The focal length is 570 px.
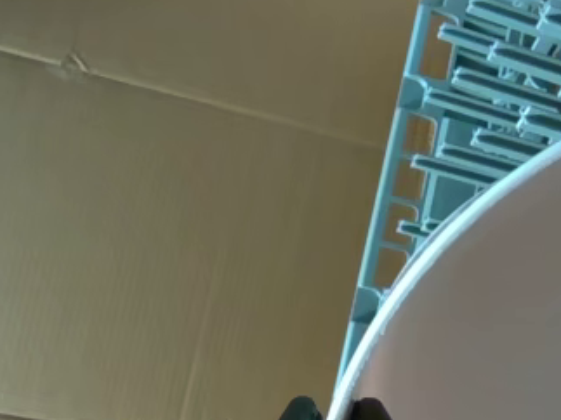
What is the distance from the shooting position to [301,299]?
2.149 feet

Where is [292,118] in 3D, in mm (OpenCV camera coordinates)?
(16, -105, 662)

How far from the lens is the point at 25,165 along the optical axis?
62.7cm

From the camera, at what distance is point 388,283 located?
0.479 metres

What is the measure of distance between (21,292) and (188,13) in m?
0.356

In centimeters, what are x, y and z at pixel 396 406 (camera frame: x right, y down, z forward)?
(2.4, 4.0, 11.1)

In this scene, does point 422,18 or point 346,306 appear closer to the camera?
point 422,18

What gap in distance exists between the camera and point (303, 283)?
656 mm

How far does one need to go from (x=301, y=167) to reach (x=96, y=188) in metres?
0.228

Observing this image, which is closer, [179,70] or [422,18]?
[422,18]

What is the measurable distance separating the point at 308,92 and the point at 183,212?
20.0cm

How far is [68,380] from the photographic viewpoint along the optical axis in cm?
62.6

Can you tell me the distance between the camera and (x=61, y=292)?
627mm

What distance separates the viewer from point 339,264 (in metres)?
0.661

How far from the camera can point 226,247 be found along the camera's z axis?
0.649 meters

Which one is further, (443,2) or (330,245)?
(330,245)

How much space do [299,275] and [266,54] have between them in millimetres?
257

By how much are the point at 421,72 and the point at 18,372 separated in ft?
1.696

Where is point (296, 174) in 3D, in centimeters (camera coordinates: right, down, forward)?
(2.0, -4.1, 66.0)

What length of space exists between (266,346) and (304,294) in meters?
0.074

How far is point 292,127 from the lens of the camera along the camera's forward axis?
66.2 cm
